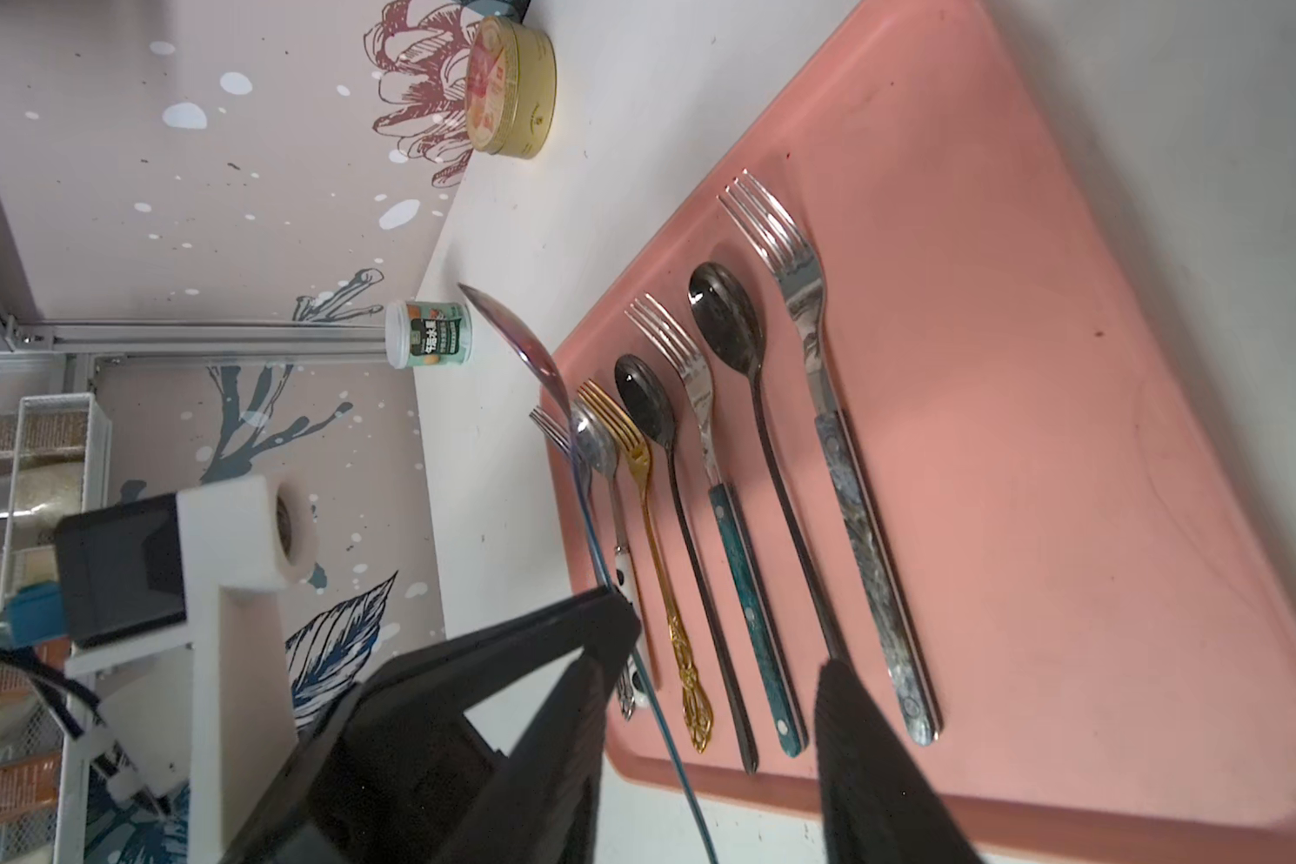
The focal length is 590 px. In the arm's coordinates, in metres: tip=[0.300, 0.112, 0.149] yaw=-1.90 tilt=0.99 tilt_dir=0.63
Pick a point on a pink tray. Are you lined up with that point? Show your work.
Pink tray: at (1146, 744)
Where the gripper would land if lowered straight down: (1058, 544)
Error right in the image: about 0.022 m
Error up in the image: about -0.048 m
Image right, in the arm's axes = (cos(yaw), sin(yaw)) = (cos(-1.90), sin(-1.90)) = (-0.323, -0.946)
Image up, in the arm's axes = (-sin(yaw), cos(yaw)) = (0.946, -0.323)
Move = error right * image right + error up * image up = 0.022 * (-0.323, -0.946) + (-0.048) * (0.946, -0.323) = (-0.053, -0.005) m
Target = tip + move = (0.300, 0.112) + (-0.053, -0.005) = (0.247, 0.107) m
Distance to move = sqrt((-0.053)^2 + (-0.005)^2) = 0.053 m
Lined up (within 0.02 m)? 0.053 >= 0.02, so no
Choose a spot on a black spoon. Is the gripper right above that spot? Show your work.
Black spoon: at (723, 309)
Where the gripper would land if lowered straight down: (1058, 544)
Error right in the image: about -0.134 m
Error up in the image: about 0.078 m
Image right, in the arm's axes = (cos(yaw), sin(yaw)) = (cos(-1.90), sin(-1.90)) = (-0.323, -0.946)
Image up, in the arm's axes = (-sin(yaw), cos(yaw)) = (0.946, -0.323)
Move = error right * image right + error up * image up = -0.134 * (-0.323, -0.946) + 0.078 * (0.946, -0.323) = (0.117, 0.102) m
Target = tip + move = (0.300, 0.112) + (0.117, 0.102) = (0.417, 0.214) m
Distance to move = sqrt(0.117^2 + 0.102^2) = 0.155 m
Lined up (within 0.02 m)? 0.155 >= 0.02, so no
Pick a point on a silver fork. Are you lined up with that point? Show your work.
Silver fork: at (758, 211)
Where the gripper would land if lowered straight down: (1058, 544)
Error right in the image: about -0.127 m
Error up in the image: about 0.122 m
Image right, in the arm's axes = (cos(yaw), sin(yaw)) = (cos(-1.90), sin(-1.90)) = (-0.323, -0.946)
Image up, in the arm's axes = (-sin(yaw), cos(yaw)) = (0.946, -0.323)
Move = error right * image right + error up * image up = -0.127 * (-0.323, -0.946) + 0.122 * (0.946, -0.323) = (0.156, 0.081) m
Target = tip + move = (0.300, 0.112) + (0.156, 0.081) = (0.456, 0.193) m
Distance to move = sqrt(0.156^2 + 0.081^2) = 0.176 m
Lined up (within 0.02 m)? 0.176 >= 0.02, so no
